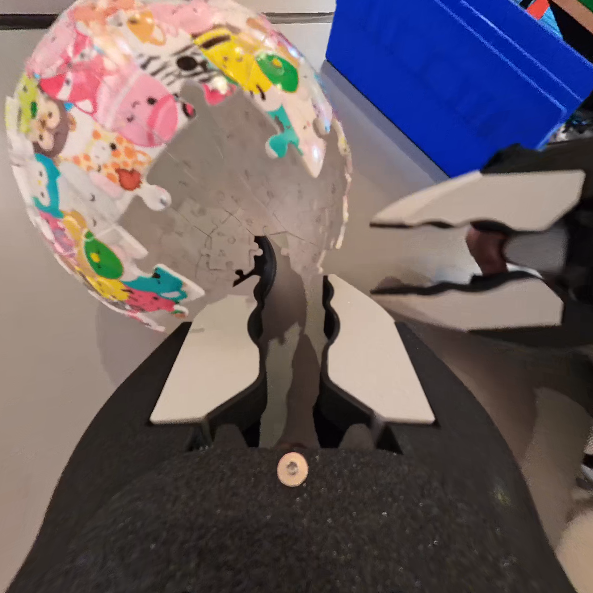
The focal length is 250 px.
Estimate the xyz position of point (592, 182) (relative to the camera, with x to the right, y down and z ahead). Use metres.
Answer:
(0.134, -0.052, 0.112)

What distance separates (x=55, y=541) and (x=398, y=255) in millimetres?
253

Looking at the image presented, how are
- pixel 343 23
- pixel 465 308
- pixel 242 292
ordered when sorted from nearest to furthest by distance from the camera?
1. pixel 242 292
2. pixel 465 308
3. pixel 343 23

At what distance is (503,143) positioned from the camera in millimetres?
255

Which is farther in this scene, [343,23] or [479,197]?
[343,23]

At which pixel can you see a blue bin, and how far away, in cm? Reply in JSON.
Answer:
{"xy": [449, 80], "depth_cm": 25.7}

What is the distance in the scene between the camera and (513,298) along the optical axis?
0.424ft

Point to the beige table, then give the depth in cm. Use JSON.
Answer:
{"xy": [48, 321], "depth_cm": 14.1}

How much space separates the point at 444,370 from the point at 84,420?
169 mm

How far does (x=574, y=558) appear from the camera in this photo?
0.172 meters

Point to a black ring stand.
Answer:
(269, 256)

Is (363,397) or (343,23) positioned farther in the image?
(343,23)

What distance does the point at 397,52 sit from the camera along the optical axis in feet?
0.907

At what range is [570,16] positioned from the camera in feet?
3.137

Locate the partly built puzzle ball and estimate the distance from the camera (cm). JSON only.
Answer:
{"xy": [106, 134], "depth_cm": 5.3}

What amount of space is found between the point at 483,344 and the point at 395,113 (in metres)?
0.294

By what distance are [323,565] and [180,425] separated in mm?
41

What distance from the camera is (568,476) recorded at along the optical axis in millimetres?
196

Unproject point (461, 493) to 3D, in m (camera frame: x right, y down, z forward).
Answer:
(0.033, 0.039, 0.049)

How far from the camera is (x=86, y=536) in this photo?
4.1cm

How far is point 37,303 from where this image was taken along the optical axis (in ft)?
0.468
